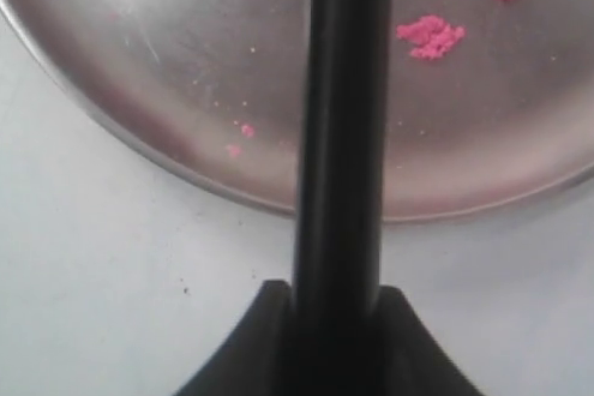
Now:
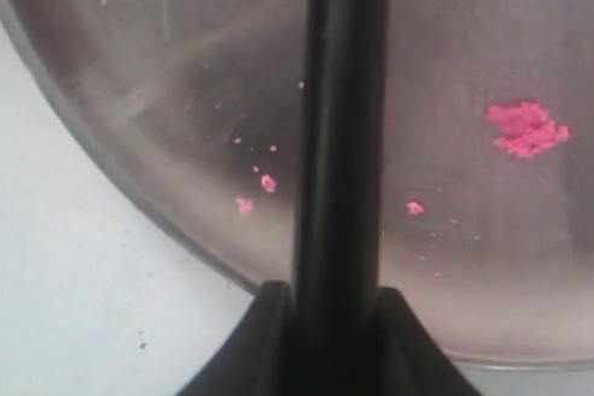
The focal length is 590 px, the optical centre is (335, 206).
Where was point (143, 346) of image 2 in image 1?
[186, 291]
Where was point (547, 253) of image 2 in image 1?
[480, 127]
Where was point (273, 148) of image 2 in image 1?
[244, 103]
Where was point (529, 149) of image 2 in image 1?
[437, 49]
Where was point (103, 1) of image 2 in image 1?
[95, 28]
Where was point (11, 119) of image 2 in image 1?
[48, 135]
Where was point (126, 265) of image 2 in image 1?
[157, 227]
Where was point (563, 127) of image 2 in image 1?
[458, 27]
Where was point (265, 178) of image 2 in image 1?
[245, 127]
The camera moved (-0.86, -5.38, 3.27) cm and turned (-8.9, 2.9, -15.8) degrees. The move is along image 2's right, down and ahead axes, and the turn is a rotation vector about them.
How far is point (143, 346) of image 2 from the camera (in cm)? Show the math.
Same point in image 1: (186, 291)
Lens distortion: small
With the camera's turn undone = (186, 291) rotated by (8.9, -2.9, 15.8) degrees = (150, 152)
Parallax in y = 152 - 346 = -194 px
Pixels from centre = 152 - 206 = -54 px
Depth = (focal length · move down - pixels from centre · move ahead) / parallax = (590 · (-5.38) - (-54) · 3.27) / (-194) = (-3174.2 - (-176.58)) / (-194) = -2997.62 / (-194) = 15.5 cm
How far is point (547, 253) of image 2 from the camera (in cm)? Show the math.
Same point in image 1: (480, 127)
Lens distortion: small
With the camera's turn undone = (480, 127) rotated by (8.9, -2.9, 15.8) degrees = (481, 73)
Parallax in y = 73 - 253 = -180 px
Pixels from centre = 73 - 206 = -133 px
Depth = (focal length · move down - pixels from centre · move ahead) / parallax = (590 · (-5.38) - (-133) · 3.27) / (-180) = (-3174.2 - (-434.91)) / (-180) = -2739.29 / (-180) = 15.2 cm
